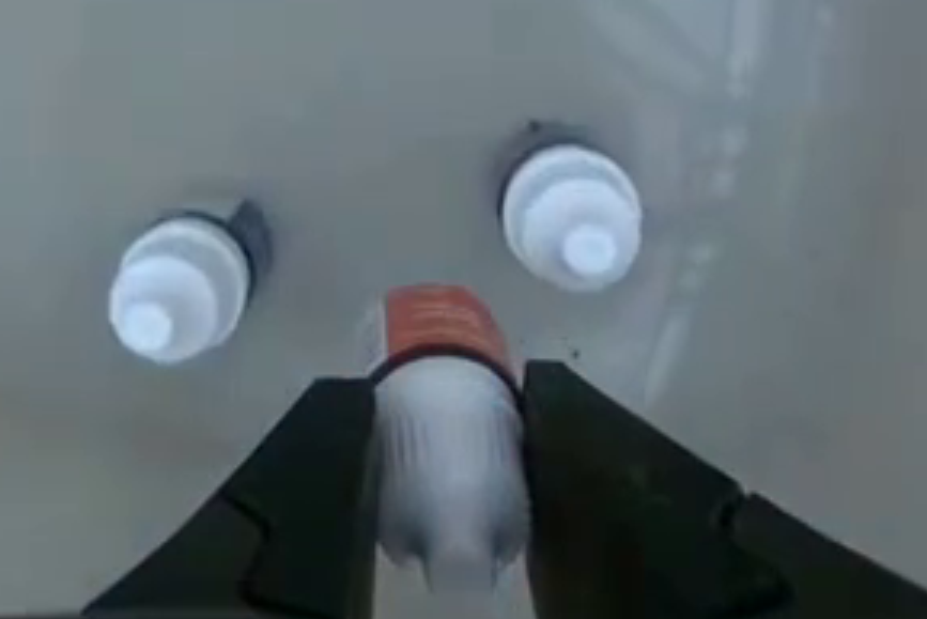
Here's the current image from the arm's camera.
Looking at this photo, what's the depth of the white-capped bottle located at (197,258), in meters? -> Estimated at 0.16 meters.
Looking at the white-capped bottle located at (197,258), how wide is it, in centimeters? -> Just about 2 centimeters.
